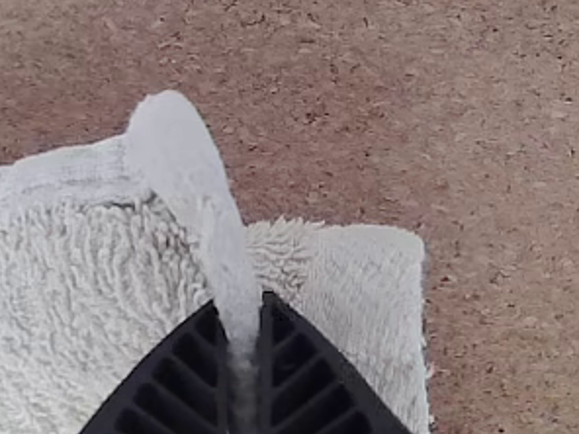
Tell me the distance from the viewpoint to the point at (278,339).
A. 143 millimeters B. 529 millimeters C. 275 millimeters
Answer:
A
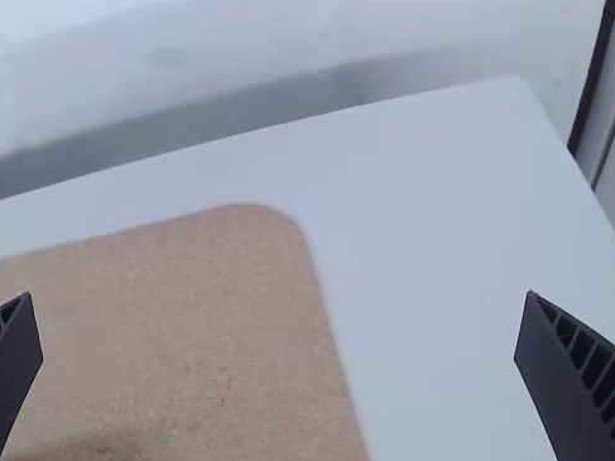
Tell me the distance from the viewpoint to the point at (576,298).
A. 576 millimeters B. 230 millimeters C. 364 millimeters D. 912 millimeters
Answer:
C
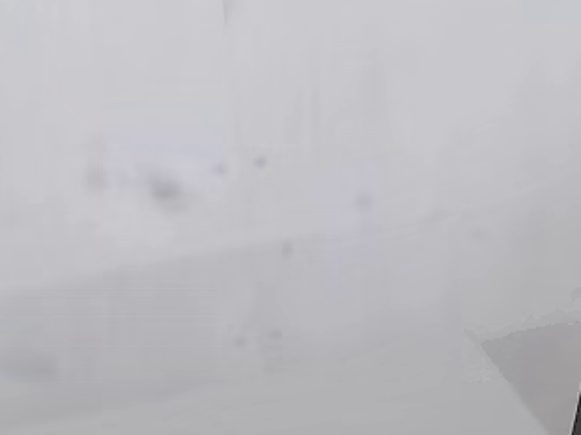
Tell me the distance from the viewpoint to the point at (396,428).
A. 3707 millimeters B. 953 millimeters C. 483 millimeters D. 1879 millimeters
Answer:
C
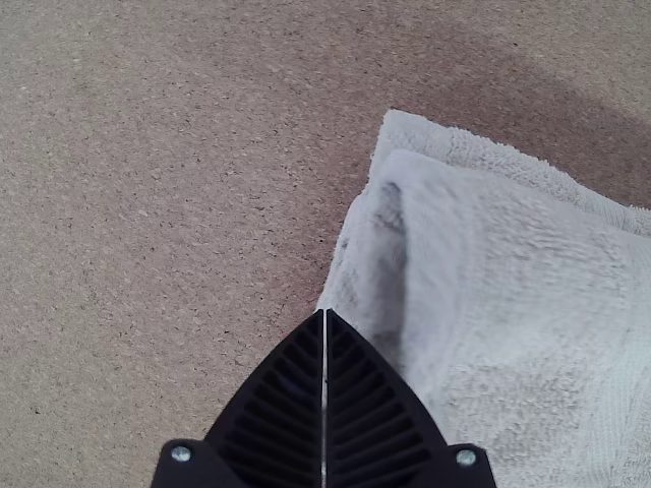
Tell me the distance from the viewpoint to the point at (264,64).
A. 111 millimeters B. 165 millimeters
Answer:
B
